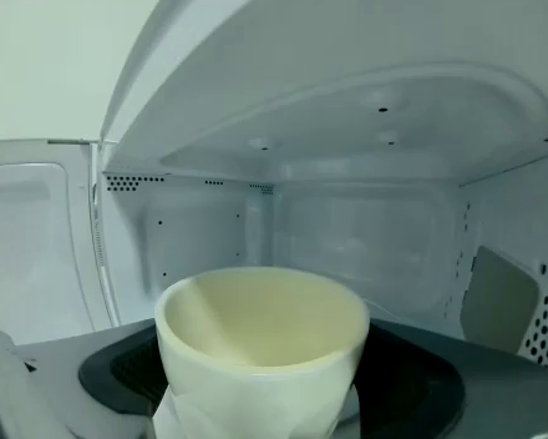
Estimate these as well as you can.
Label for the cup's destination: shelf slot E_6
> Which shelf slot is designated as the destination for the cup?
The designated shelf slot for the cup is E_6.
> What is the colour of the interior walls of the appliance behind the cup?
White
> camera to the cup located at (264, 323) distance pls
Measure in inches. No need to be exact.
4
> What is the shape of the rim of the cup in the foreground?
Round
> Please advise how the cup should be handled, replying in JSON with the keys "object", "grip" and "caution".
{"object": "cup", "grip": "hold firmly but gently by the sides", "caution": "keep it upright and avoid striking it against nearby surfaces"}
